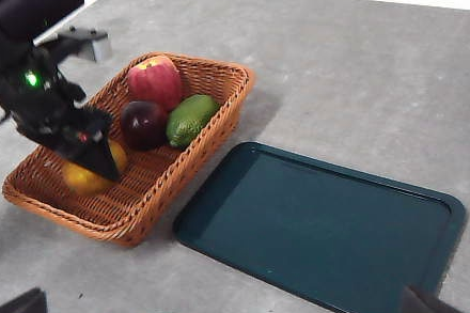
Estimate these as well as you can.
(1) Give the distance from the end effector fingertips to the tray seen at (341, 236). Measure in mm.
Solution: 371
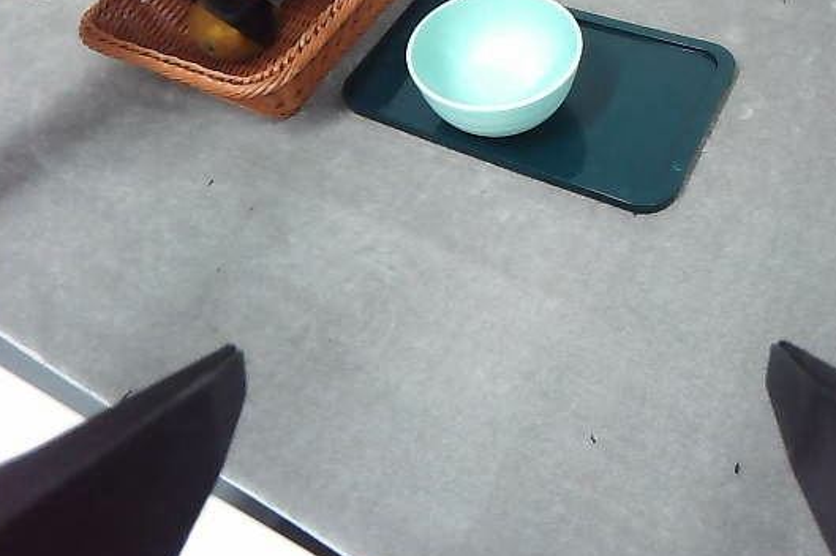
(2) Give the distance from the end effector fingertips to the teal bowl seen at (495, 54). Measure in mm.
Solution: 431
